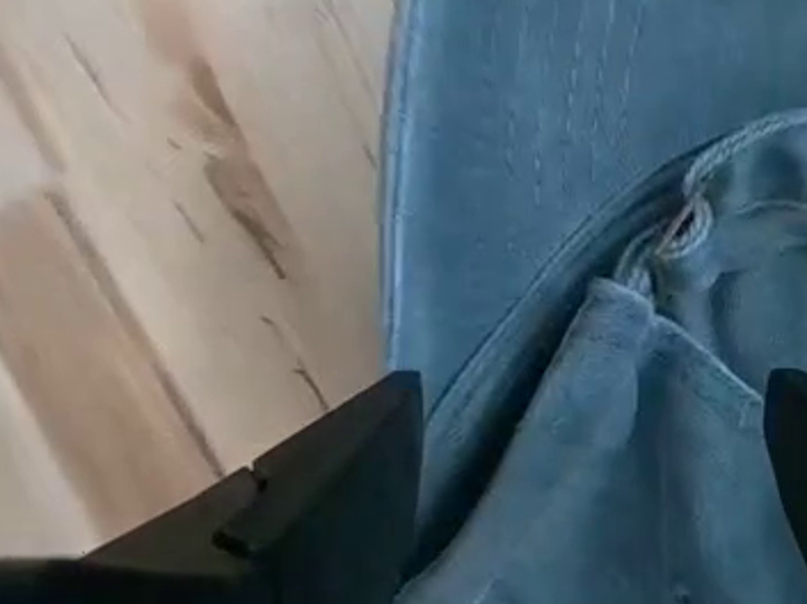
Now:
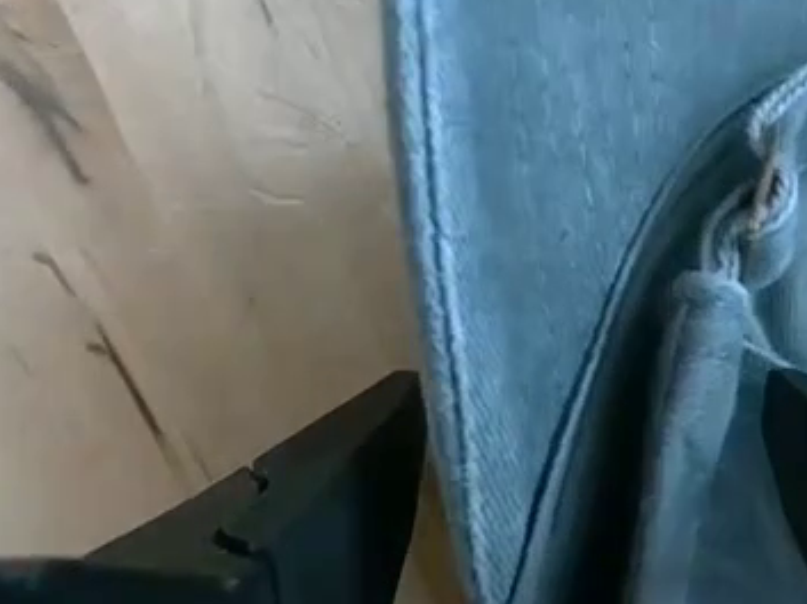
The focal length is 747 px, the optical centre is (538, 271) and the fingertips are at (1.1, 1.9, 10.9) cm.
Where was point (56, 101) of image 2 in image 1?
[266, 231]
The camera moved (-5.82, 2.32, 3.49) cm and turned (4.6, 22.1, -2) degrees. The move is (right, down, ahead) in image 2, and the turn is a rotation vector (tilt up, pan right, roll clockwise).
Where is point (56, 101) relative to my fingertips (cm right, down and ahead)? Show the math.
Same point in image 1: (266, 231)
Lens distortion: small
Without the rotation = (266, 231) rotated by (-4.6, -22.1, 2) degrees = (-135, 271)
Disparity in x = -135 - 56 = -191 px
Pixels from centre = -135 - 538 = -673 px
Depth = (focal length * move right - pixels from centre * move ahead) / disparity = (747 * (-5.82) - (-673) * 3.49) / (-191) = (-4347.54 - (-2348.77)) / (-191) = -1998.77 / (-191) = 10.5 cm
Right of the camera = (x - centre x) * depth / focal length = (56 - 538) * 10.5 / 747 = -6.8 cm
Down from the camera = (y - centre y) * depth / focal length = (101 - 271) * 10.5 / 747 = -2.4 cm
From the fingertips = (right, down, depth) - fingertips = (-6.8, -2.4, 10.5) - (1.1, 1.9, 10.9) = (-7.9, -4.3, -0.4) cm
Between the fingers? no
